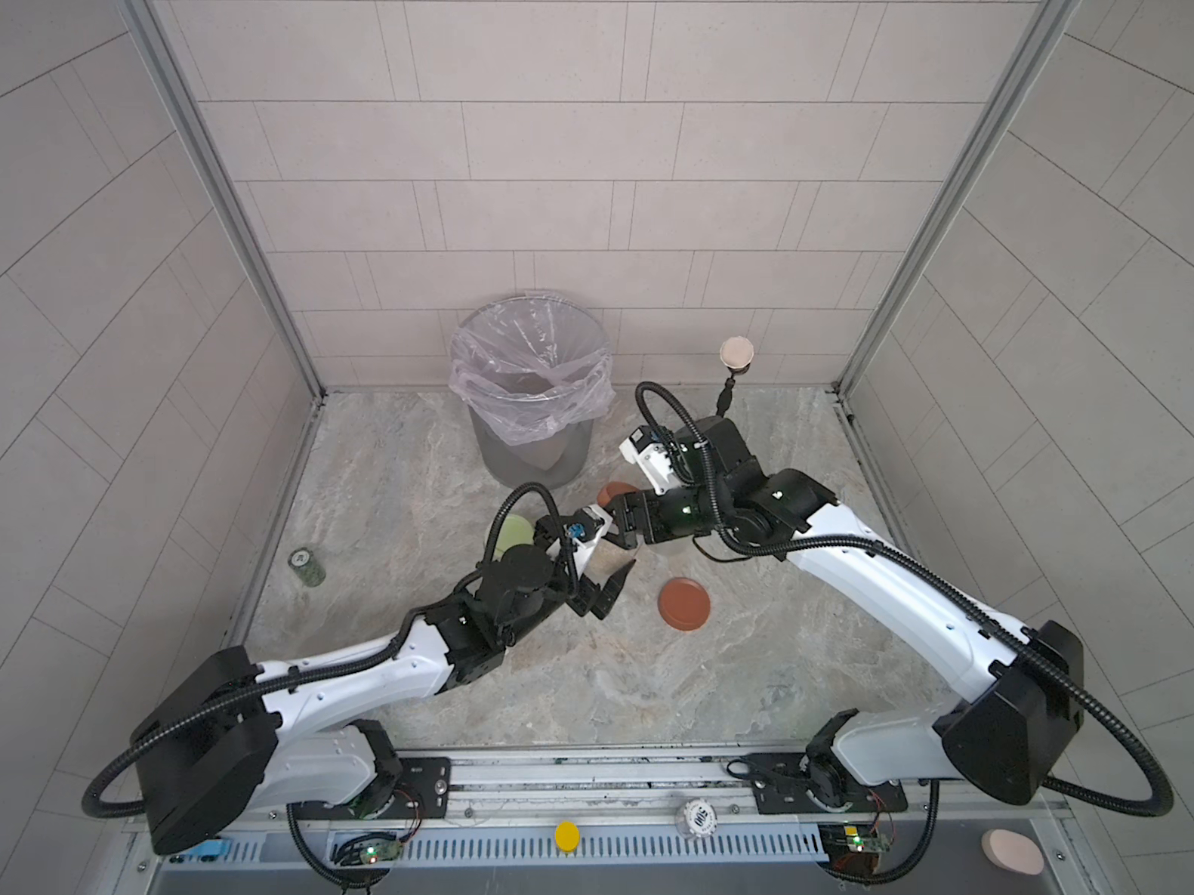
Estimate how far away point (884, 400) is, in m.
1.140
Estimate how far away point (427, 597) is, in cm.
91.6
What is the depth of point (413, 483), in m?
1.064
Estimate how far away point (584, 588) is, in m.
0.673
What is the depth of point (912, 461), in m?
1.044
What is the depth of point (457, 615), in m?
0.605
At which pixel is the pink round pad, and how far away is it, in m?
(996, 844), 0.681 m
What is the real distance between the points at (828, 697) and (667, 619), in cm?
25.1
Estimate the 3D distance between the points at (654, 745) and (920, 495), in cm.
66.7
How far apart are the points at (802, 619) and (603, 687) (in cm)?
34.1
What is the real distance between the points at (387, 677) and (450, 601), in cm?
13.2
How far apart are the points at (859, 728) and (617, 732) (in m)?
0.319
